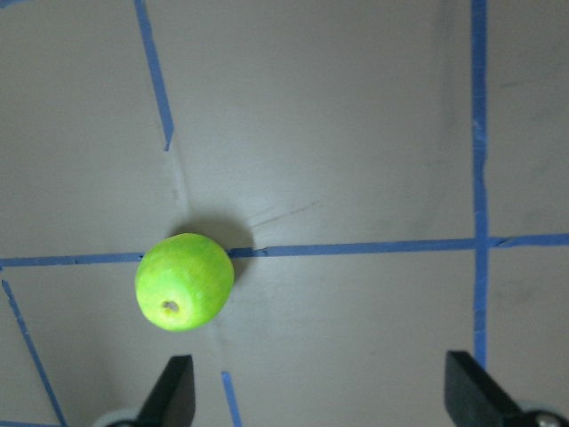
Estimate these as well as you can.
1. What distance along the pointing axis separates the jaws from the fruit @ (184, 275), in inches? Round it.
7 in
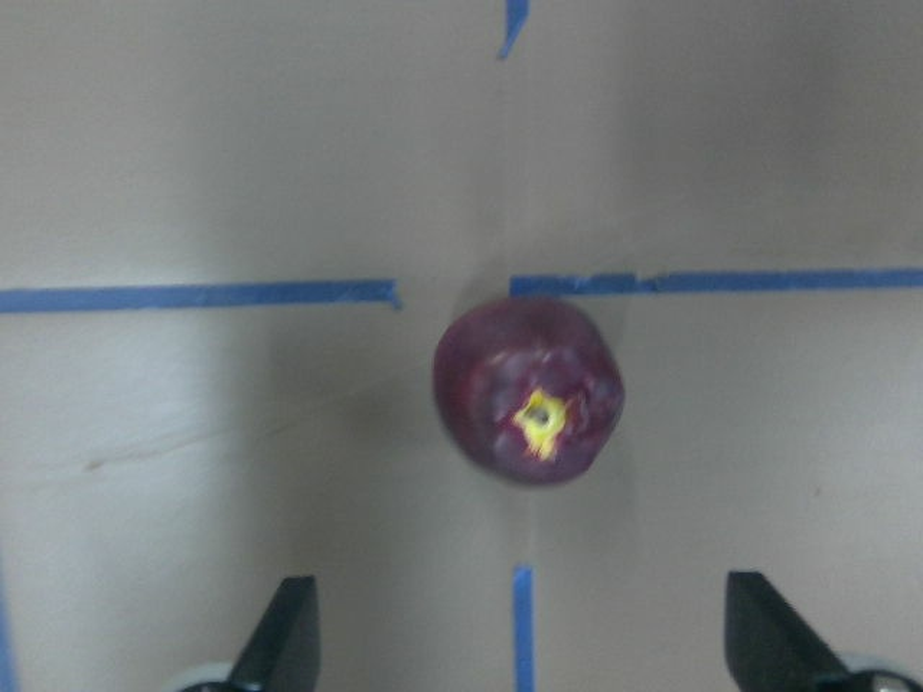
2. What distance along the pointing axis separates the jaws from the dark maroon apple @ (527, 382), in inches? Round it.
4 in
